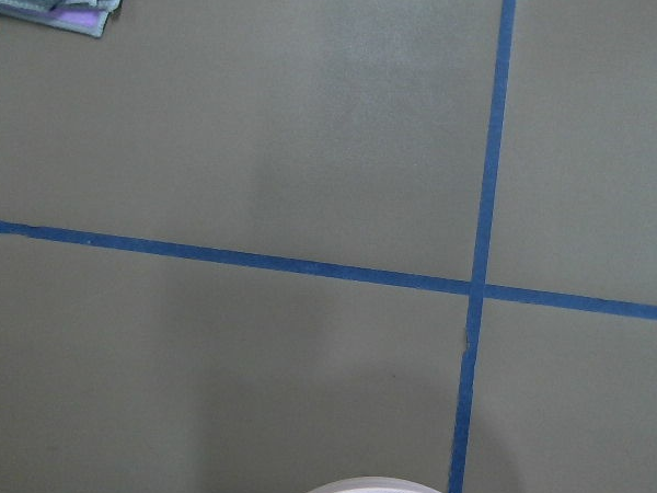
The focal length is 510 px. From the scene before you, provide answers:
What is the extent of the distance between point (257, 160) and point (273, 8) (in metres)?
0.121

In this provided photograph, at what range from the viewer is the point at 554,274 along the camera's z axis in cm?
36.4

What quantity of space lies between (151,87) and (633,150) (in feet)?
1.193

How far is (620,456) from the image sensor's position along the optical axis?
35.2 cm

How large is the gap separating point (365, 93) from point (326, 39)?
52 mm

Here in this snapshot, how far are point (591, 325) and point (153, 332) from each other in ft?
1.035

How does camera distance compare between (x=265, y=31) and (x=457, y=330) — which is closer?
(x=457, y=330)

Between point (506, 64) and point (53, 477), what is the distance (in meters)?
0.451

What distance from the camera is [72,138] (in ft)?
1.271

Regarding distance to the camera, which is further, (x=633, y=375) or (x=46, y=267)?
(x=46, y=267)

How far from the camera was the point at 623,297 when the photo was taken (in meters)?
0.361

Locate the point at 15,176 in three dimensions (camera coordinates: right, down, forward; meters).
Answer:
(-0.240, -0.053, 0.387)

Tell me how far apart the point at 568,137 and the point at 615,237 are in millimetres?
80

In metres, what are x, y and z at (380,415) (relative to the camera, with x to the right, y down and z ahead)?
(0.037, 0.120, 0.360)

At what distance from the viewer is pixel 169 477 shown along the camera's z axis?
0.363 metres

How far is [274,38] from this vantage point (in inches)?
15.28

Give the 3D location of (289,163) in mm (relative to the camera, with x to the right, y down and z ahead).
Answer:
(-29, -62, 379)

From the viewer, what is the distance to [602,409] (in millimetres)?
355

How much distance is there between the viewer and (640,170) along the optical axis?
0.368 meters

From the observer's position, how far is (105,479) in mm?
364
